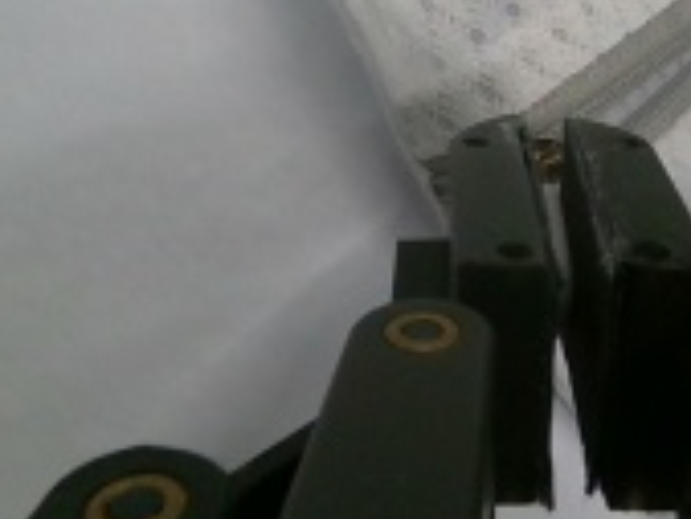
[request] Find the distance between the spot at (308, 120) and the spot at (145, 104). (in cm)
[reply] approximately 2.3 centimeters
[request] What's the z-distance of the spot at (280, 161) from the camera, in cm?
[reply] approximately 12.4 centimeters
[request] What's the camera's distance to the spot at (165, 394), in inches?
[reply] approximately 4.5 inches
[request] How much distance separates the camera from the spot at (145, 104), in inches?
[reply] approximately 4.6 inches
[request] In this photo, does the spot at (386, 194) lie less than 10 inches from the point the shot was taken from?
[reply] yes
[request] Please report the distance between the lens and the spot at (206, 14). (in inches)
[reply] approximately 4.8 inches
